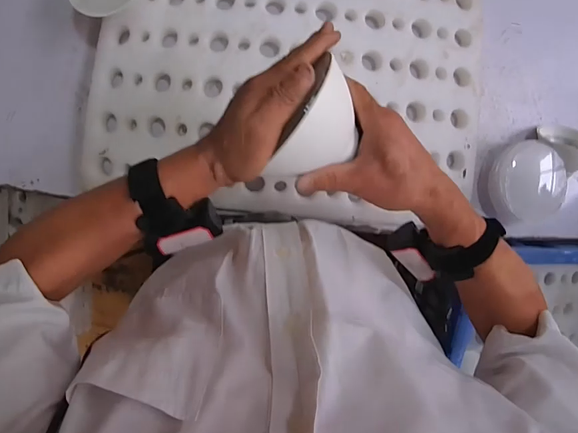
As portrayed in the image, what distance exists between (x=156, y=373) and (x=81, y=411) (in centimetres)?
4.9

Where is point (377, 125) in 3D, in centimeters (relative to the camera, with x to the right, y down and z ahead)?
(6.8, -6.9, 30.7)

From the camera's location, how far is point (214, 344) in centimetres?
24.5

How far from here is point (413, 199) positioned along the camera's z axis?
312 mm

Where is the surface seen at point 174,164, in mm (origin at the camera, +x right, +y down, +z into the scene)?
(-83, -37, 288)

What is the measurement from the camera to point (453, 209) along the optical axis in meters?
0.316

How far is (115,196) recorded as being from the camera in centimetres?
28.9

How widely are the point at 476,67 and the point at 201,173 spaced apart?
45.4 centimetres

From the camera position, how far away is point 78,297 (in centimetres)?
116.9

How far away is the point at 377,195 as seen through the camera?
0.317m

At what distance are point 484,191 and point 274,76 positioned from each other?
44.4cm

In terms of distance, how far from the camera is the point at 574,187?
0.601 metres

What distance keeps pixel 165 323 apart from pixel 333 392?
129 millimetres

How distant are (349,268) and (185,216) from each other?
0.146 metres

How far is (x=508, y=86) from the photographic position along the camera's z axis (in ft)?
1.869

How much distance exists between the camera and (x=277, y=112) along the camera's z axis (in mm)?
268

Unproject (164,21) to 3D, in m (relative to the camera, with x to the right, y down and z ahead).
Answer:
(-0.171, -0.259, 0.490)
